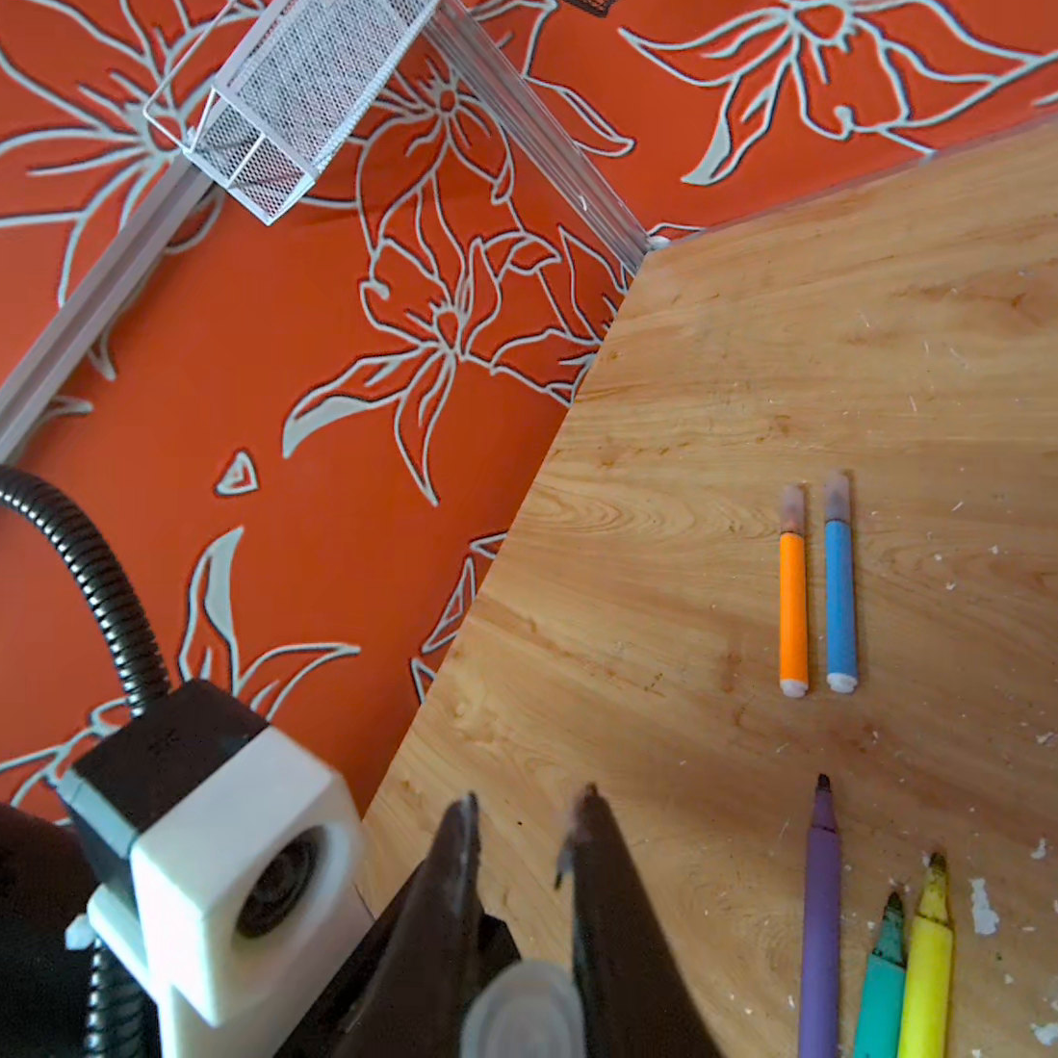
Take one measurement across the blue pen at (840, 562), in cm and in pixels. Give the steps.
Real size ≈ 13.5 cm
Opposite edges: (839, 473), (842, 692)
Size in the image = √((842 − 839)² + (692 − 473)²) = 219 px
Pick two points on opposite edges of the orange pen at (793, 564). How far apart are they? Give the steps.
Real size ≈ 13.6 cm
Opposite edges: (793, 485), (793, 697)
Size in the image = 697 − 485 = 212 px
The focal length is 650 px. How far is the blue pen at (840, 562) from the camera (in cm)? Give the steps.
Depth = focal length × real size ÷ size in the image = 650 × 13.5 ÷ 219 = 40.1 cm
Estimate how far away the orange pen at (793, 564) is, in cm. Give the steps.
Depth = focal length × real size ÷ size in the image = 650 × 13.6 ÷ 212 = 41.7 cm
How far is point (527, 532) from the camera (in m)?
0.675
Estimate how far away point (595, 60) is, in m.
0.657
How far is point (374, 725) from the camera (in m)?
0.675
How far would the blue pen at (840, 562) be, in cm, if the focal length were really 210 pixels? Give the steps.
Depth = focal length × real size ÷ size in the image = 210 × 13.5 ÷ 219 = 12.9 cm
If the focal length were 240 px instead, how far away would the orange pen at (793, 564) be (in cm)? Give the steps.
Depth = focal length × real size ÷ size in the image = 240 × 13.6 ÷ 212 = 15.4 cm
